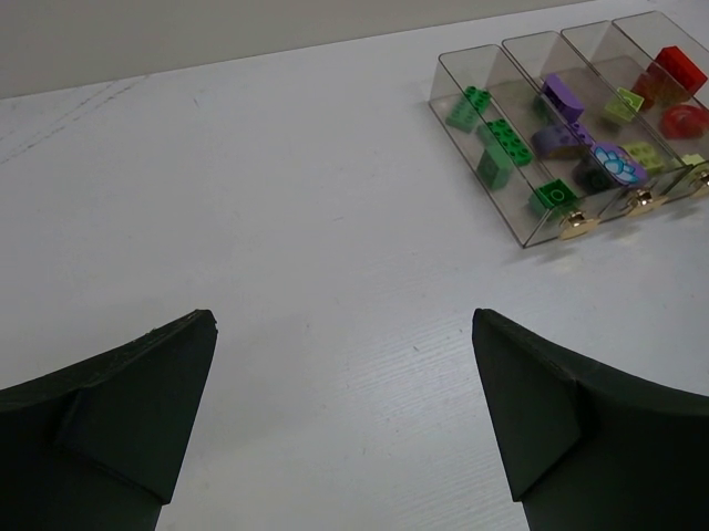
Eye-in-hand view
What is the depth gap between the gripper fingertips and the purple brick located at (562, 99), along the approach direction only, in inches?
14.1in.
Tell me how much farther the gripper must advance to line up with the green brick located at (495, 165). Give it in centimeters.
25.4cm.
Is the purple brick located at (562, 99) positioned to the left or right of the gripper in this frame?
Right.
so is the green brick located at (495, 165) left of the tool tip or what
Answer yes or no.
No.
